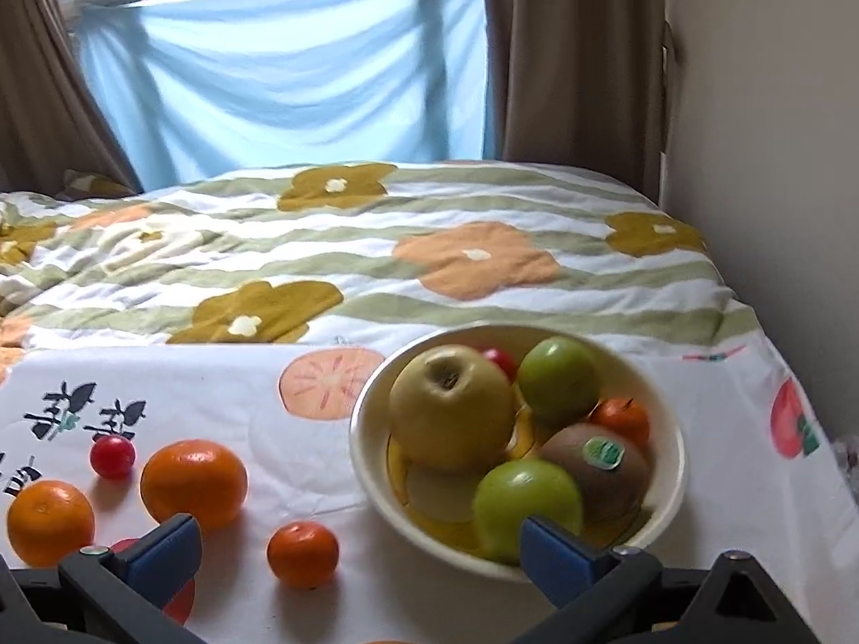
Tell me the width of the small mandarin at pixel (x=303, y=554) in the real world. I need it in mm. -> 37 millimetres.
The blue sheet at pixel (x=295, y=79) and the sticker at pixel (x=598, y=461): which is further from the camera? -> The blue sheet.
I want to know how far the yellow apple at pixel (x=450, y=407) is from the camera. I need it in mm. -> 261 millimetres.
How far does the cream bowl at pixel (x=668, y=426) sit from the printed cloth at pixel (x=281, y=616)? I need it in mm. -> 245 millimetres.
